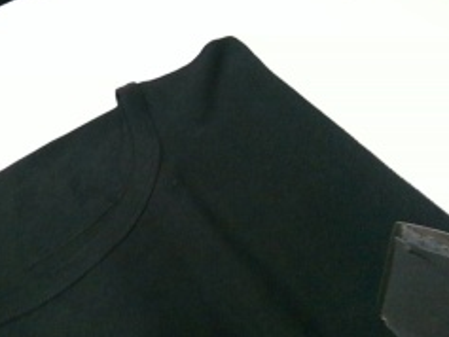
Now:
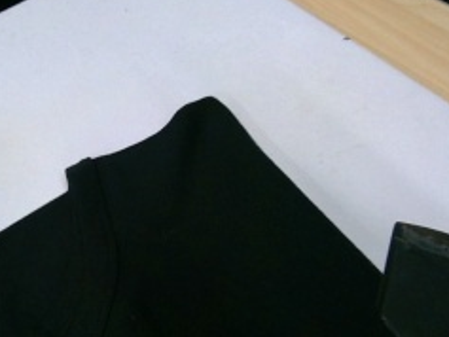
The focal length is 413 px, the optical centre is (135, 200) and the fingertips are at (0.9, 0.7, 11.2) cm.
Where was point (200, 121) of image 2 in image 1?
[223, 56]
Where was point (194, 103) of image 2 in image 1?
[217, 41]
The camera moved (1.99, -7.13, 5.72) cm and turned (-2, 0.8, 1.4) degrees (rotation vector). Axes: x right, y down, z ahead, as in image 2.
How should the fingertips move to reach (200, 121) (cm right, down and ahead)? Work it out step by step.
Same point in image 1: (223, 56)
Lens distortion: small
Corrected for the turn = (223, 56) rotated by (2, -0.8, -1.4) degrees = (214, 38)
Shift in y = 38 − 121 = -83 px
Pixels from centre = 38 − 200 = -162 px
Depth = (focal length × move down − pixels from centre × move ahead) ÷ shift = (413 × (-7.13) − (-162) × 5.72) ÷ (-83) = (-2944.69 − (-926.64)) ÷ (-83) = -2018.05 ÷ (-83) = 24.3 cm
Right of the camera = (x − centre x) × depth ÷ focal length = (200 − 135) × 24.3 ÷ 413 = 3.8 cm
Down from the camera = (y − centre y) × depth ÷ focal length = (121 − 200) × 24.3 ÷ 413 = -4.6 cm
From the fingertips = (right, down, depth) − fingertips = (3.8, -4.6, 24.3) − (0.9, 0.7, 11.2) = (2.9, -5.3, 13.1) cm
If I closed now, would that point be between the fingertips? no
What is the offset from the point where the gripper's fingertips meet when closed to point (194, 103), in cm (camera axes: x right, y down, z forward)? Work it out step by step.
Same point in image 1: (217, 41)
Lens distortion: small
Corrected for the turn = (217, 41) rotated by (2, -0.8, -1.4) degrees = (208, 23)
Shift in y = 23 − 103 = -80 px
Pixels from centre = 23 − 200 = -177 px
Depth = (focal length × move down − pixels from centre × move ahead) ÷ shift = (413 × (-7.13) − (-177) × 5.72) ÷ (-80) = (-2944.69 − (-1012.44)) ÷ (-80) = -1932.25 ÷ (-80) = 24.2 cm
Right of the camera = (x − centre x) × depth ÷ focal length = (194 − 135) × 24.2 ÷ 413 = 3.5 cm
Down from the camera = (y − centre y) × depth ÷ focal length = (103 − 200) × 24.2 ÷ 413 = -5.7 cm
From the fingertips = (right, down, depth) − fingertips = (3.5, -5.7, 24.2) − (0.9, 0.7, 11.2) = (2.6, -6.4, 13.0) cm
If I closed now, would that point be between the fingertips? no
